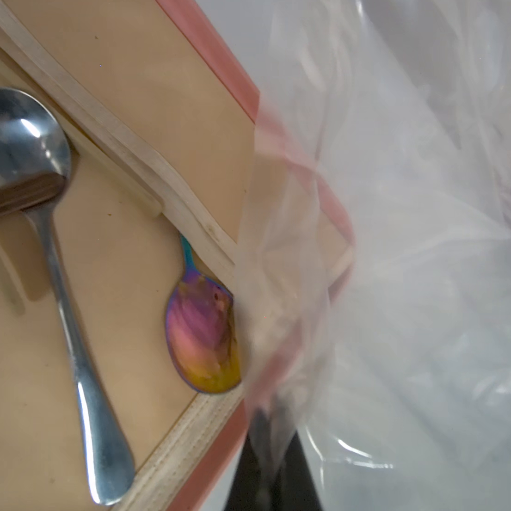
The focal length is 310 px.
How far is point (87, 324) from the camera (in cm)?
13.8
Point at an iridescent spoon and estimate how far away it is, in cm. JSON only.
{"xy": [206, 338], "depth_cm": 14.9}
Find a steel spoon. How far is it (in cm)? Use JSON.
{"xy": [56, 285], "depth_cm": 13.3}
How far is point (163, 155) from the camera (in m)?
0.162
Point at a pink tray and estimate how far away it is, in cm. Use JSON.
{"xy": [225, 64], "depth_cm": 18.6}
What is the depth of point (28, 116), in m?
0.130
